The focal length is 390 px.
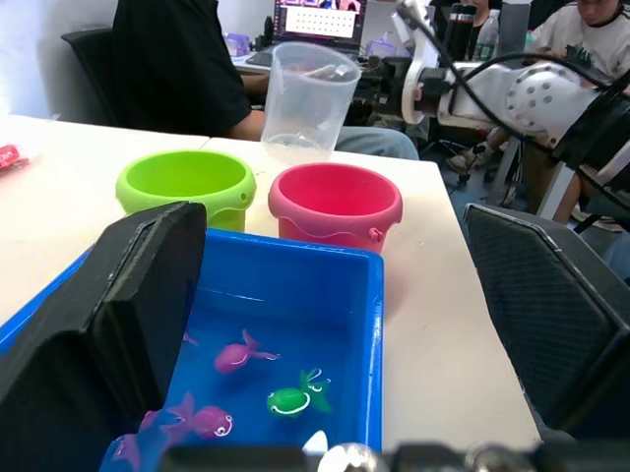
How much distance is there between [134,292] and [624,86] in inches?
14.14

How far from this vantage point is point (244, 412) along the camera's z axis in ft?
0.723

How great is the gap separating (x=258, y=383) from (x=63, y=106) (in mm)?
859

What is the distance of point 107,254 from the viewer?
6.5 centimetres

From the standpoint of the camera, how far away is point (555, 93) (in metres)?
0.306

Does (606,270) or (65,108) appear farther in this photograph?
(65,108)

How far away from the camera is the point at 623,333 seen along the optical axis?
0.178ft

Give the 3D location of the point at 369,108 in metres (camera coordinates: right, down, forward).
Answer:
(0.060, -0.136, 0.416)

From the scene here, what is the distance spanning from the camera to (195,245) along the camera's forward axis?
90mm

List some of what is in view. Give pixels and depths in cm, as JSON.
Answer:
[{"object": "person", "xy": [168, 69], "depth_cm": 82.4}]

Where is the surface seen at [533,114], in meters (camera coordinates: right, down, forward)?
(0.184, -0.101, 0.320)

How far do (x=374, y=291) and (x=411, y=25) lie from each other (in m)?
0.262

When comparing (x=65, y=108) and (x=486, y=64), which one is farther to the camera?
(x=65, y=108)

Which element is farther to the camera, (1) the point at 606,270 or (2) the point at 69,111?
(2) the point at 69,111

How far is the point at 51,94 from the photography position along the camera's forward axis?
31.59 inches

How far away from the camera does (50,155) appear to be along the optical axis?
568 millimetres

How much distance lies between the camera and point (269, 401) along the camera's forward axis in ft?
0.734

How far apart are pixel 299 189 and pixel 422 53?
0.170 metres
